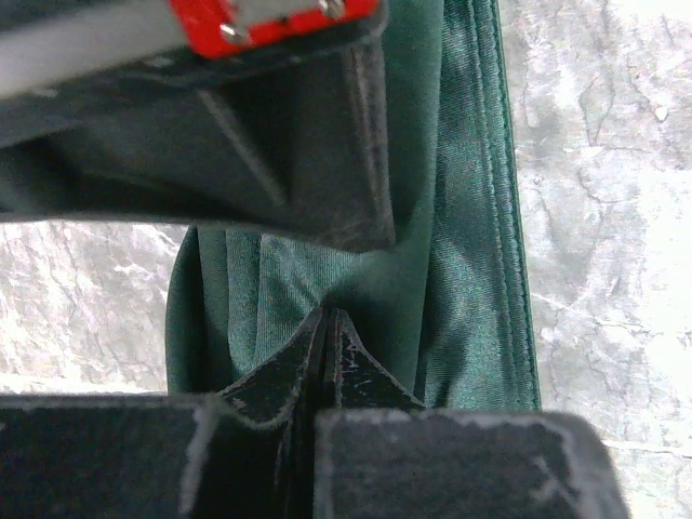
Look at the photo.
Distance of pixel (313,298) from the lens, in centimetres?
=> Close to 15.1 centimetres.
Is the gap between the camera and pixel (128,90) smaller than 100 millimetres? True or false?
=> True.
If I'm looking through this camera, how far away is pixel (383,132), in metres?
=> That's 0.084 metres.
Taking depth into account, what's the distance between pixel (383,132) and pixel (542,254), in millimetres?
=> 71 millimetres or so.
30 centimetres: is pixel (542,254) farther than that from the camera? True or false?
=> False.
